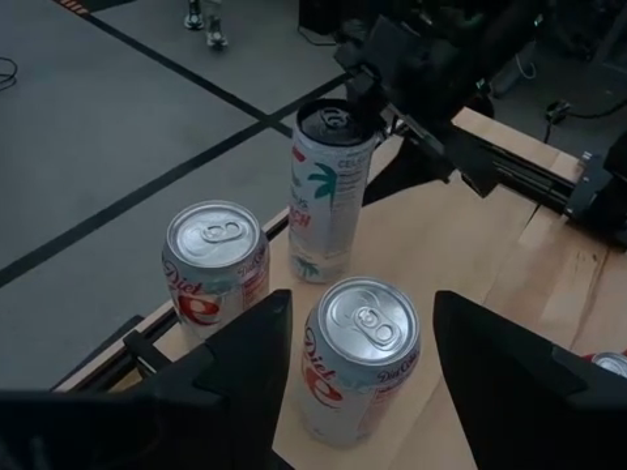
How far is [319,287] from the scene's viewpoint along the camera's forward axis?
14.99 inches

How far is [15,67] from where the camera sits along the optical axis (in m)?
2.326

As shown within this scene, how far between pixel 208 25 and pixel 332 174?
9.698ft

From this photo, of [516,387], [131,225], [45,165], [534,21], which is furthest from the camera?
[45,165]

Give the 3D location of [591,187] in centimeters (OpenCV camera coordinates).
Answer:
(46.8, -8.0, 69.2)

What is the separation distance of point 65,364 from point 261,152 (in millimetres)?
1221

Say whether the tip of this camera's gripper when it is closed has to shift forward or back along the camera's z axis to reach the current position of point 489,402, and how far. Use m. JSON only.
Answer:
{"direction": "back", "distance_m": 0.032}

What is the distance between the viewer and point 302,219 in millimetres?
316

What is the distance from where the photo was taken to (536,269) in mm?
609

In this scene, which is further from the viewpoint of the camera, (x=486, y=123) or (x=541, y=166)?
(x=486, y=123)

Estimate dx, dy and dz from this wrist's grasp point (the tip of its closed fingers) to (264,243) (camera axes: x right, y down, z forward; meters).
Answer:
(-0.044, -0.015, 0.152)

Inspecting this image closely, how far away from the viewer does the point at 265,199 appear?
185.4cm

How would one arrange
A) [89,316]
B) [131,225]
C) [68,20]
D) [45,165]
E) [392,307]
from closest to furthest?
1. [392,307]
2. [89,316]
3. [131,225]
4. [45,165]
5. [68,20]

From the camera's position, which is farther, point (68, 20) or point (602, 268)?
point (68, 20)

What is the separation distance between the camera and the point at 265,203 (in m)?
1.835

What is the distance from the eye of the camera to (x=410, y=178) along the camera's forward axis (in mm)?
346

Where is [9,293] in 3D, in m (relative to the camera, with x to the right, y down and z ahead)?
(-1.016, 0.195, 1.435)

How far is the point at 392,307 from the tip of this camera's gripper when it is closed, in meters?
0.125

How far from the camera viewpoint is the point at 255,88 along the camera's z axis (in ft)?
8.017

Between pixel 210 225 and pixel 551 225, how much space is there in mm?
618

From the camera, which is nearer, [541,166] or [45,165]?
[541,166]

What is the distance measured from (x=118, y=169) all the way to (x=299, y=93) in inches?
43.68

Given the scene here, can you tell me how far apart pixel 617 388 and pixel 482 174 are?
0.858 ft

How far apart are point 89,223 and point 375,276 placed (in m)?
1.572

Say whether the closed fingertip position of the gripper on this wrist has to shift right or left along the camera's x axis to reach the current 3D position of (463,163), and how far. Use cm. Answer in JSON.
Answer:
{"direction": "right", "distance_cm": 9.2}

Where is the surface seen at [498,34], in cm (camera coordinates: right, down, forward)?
(13.2, -14.4, 29.7)

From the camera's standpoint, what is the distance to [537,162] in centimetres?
78.2
